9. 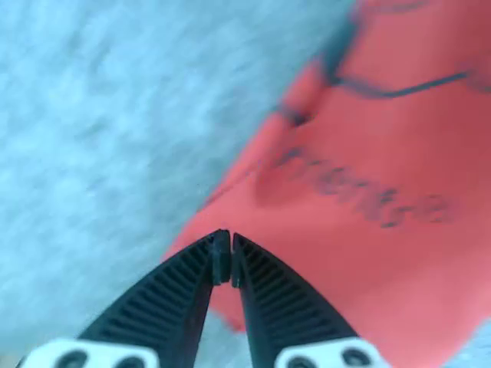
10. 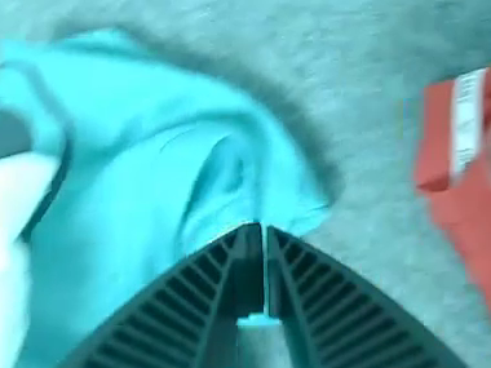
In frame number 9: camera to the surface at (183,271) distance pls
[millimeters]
108 mm.

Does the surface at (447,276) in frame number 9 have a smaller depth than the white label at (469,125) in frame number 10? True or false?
True.

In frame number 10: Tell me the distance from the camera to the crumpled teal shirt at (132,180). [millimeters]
244 mm.

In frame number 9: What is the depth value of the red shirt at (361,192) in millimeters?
160 mm.

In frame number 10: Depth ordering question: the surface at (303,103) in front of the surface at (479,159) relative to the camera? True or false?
False.

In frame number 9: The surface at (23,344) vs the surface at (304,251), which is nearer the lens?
The surface at (304,251).

